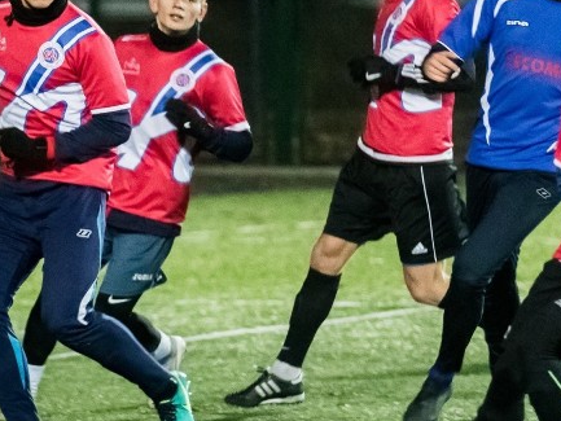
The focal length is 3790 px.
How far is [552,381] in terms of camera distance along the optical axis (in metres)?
12.1

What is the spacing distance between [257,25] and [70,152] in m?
26.2

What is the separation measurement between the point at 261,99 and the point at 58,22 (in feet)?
84.7

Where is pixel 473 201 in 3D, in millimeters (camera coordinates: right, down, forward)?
(774, -36, 15197)

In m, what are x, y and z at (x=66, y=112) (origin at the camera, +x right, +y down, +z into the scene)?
(-0.78, -0.36, 13.82)

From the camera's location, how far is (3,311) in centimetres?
1351

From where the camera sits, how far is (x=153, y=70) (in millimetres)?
15985

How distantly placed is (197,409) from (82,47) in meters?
2.87

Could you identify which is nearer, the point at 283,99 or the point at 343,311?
the point at 343,311

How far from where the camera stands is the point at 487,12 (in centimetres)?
1488

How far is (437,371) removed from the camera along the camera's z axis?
50.1ft

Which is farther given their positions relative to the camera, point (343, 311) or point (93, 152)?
point (343, 311)

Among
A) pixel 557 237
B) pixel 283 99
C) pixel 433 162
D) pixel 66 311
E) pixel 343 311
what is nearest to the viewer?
pixel 66 311

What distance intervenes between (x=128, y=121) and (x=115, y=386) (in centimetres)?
366

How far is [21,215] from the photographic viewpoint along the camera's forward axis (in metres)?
13.7

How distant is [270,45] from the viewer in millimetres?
39571

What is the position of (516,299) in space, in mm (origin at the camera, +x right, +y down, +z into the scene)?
(953, 361, 15336)

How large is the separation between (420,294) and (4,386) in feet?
10.4

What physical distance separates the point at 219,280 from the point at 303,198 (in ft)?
32.4

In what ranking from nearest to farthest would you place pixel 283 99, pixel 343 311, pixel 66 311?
pixel 66 311
pixel 343 311
pixel 283 99

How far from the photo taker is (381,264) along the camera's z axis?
25.2 m

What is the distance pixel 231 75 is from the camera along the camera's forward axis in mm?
16071

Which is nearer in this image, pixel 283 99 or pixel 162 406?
pixel 162 406
